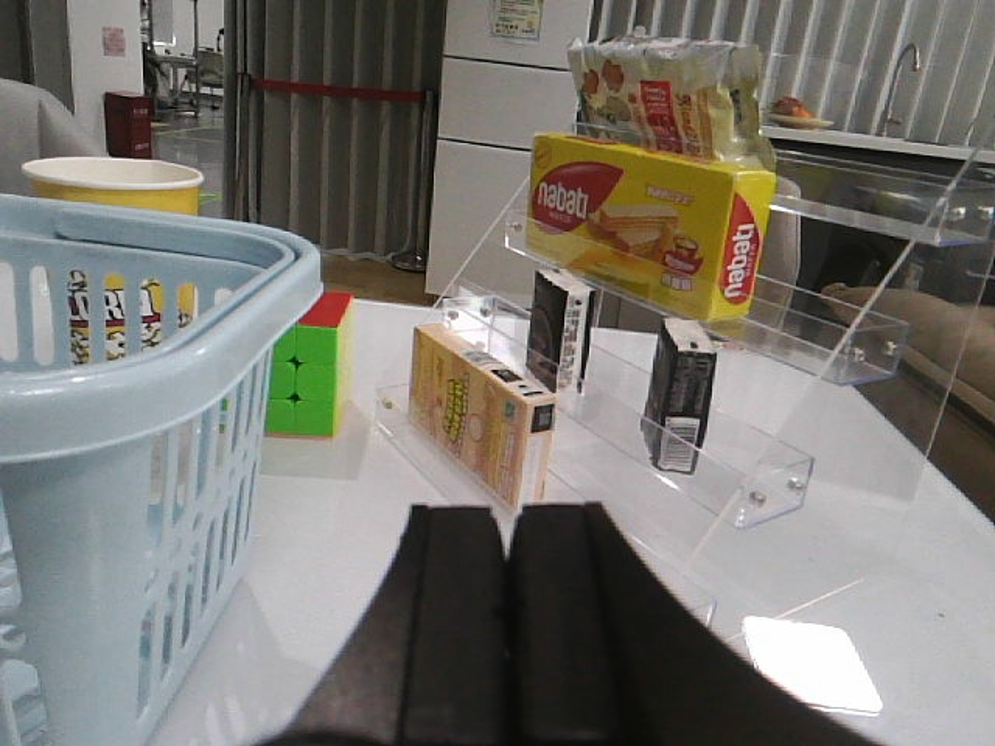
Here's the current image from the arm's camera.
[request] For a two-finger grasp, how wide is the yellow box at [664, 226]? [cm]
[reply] 9.2 cm
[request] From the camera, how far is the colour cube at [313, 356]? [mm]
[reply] 555 mm
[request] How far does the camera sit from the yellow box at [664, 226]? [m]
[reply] 0.482 m
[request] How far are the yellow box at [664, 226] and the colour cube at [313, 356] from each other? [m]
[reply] 0.262 m
